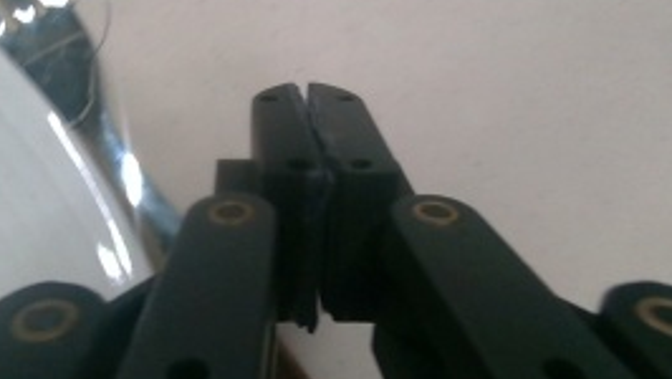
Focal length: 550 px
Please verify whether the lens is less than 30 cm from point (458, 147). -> Yep.
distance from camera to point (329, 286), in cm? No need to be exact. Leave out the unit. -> 9
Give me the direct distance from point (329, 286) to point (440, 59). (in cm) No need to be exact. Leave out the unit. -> 7
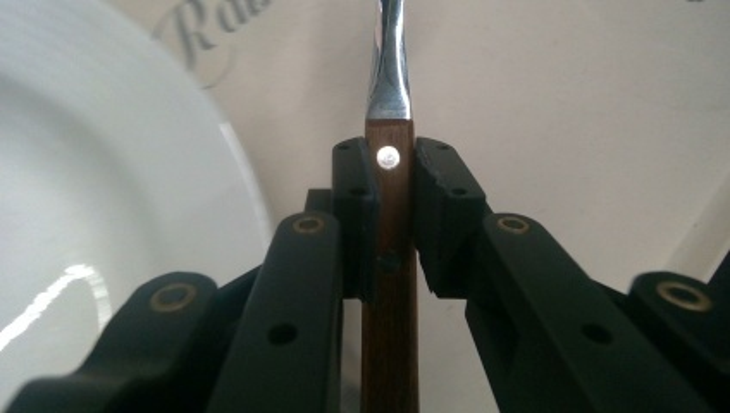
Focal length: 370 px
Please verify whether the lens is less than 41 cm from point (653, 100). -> Yep.
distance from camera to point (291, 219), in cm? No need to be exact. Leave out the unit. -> 8
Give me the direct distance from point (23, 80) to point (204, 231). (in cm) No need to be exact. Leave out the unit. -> 7
